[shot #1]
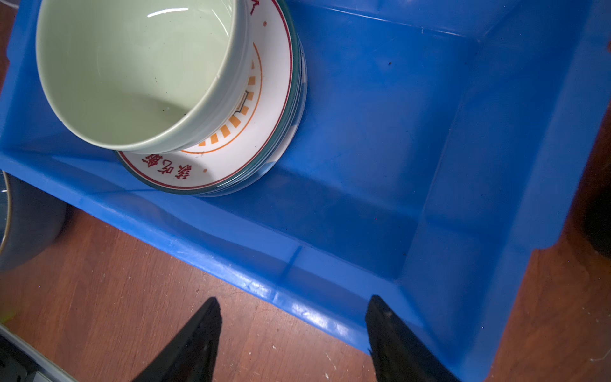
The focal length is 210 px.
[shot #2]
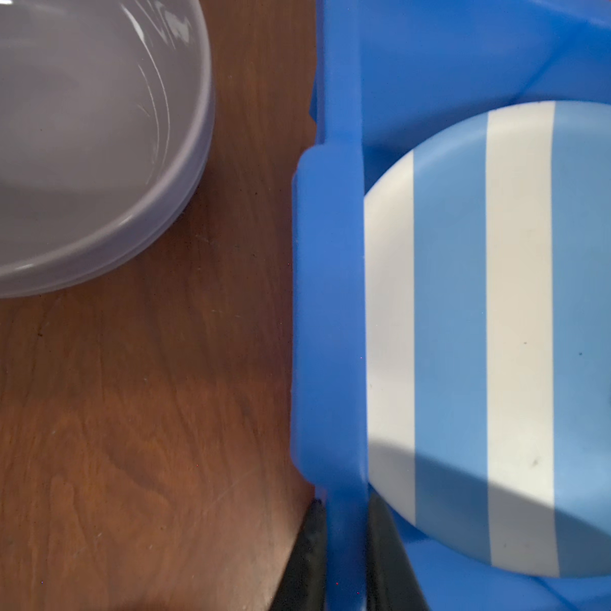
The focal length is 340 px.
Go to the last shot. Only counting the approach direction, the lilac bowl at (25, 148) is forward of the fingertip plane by 11.6 cm.
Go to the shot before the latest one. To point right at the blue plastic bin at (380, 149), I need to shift 8.4 cm to the right and 2.6 cm up.
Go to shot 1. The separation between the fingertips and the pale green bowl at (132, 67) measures 23.1 cm.
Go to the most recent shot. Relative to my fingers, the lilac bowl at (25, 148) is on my left.
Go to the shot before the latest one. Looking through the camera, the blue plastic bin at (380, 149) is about 19.9 cm away.
